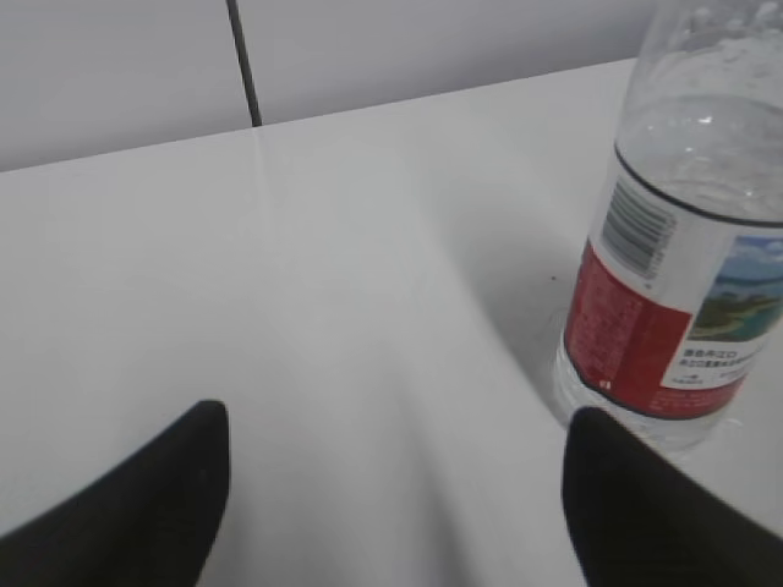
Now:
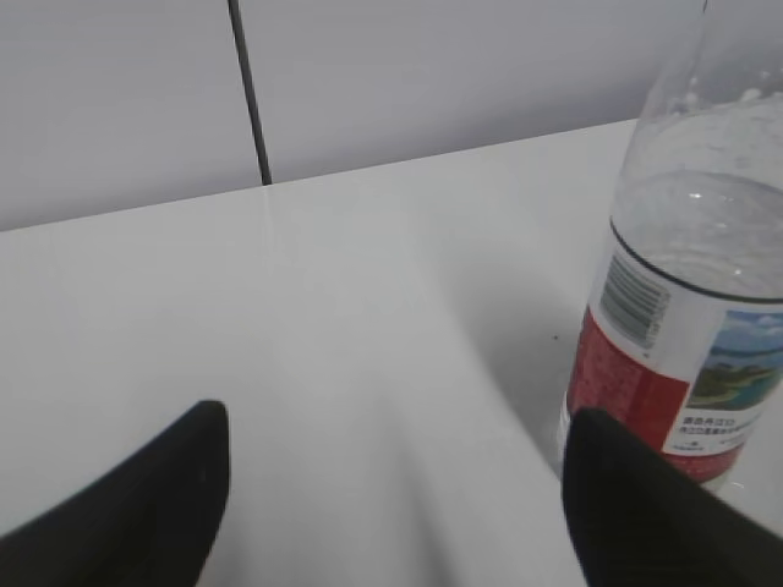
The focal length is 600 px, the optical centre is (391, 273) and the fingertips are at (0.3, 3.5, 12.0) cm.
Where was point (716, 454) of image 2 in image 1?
[715, 387]
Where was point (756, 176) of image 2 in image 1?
[770, 97]
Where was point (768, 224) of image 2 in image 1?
[779, 146]
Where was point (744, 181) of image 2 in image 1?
[756, 103]
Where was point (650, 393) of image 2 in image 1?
[650, 325]
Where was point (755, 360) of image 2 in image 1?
[761, 288]
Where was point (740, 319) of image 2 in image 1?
[749, 245]
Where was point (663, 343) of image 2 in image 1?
[666, 272]
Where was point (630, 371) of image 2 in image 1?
[630, 303]
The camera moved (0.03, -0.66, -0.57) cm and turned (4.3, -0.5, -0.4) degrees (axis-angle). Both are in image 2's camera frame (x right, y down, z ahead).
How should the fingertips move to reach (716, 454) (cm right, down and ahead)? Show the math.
In image 1: (715, 387)
Lens distortion: small, but there's too little parallax to triangulate reliably
Estimated depth ≈ 19.3 cm
Right of the camera ≈ 10.3 cm
Down from the camera ≈ 5.7 cm
From the fingertips = (right, down, depth) - fingertips = (10.3, 5.7, 19.3) - (0.3, 3.5, 12.0) = (10.0, 2.2, 7.3) cm
If I closed now, would that point be between the fingertips? no
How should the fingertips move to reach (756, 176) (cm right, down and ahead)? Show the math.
In image 1: (770, 97)
Lens distortion: small
Without the rotation = (770, 97) rotated by (-4.3, 0.5, 0.4) degrees = (771, 147)
Disparity in y = 147 - 176 = -29 px
Pixels from centre = 147 - 273 = -126 px
Depth = (focal length × move down - pixels from centre × move ahead) / disparity = (600 × (-0.66) - (-126) × (-0.57)) / (-29) = (-396 - 71.82) / (-29) = -467.82 / (-29) = 16.1 cm
Right of the camera = (x - centre x) × depth / focal length = (756 - 391) × 16.1 / 600 = 9.8 cm
Down from the camera = (y - centre y) × depth / focal length = (176 - 273) × 16.1 / 600 = -2.6 cm
From the fingertips = (right, down, depth) - fingertips = (9.8, -2.6, 16.1) - (0.3, 3.5, 12.0) = (9.5, -6.1, 4.1) cm
If I closed now, would that point be between the fingertips? no
